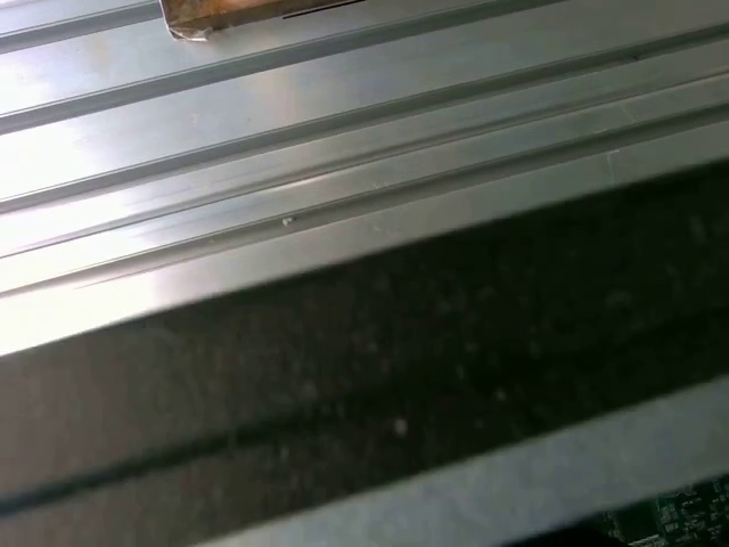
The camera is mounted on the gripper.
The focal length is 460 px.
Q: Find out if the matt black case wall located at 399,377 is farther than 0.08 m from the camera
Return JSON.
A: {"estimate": true}
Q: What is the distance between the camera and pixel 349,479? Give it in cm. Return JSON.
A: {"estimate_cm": 16.4}
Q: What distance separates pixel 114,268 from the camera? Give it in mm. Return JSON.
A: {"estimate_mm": 201}
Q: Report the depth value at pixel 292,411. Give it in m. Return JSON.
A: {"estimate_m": 0.167}
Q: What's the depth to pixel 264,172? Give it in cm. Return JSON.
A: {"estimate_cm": 20.9}
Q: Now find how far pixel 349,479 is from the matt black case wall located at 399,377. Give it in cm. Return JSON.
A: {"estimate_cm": 4.1}
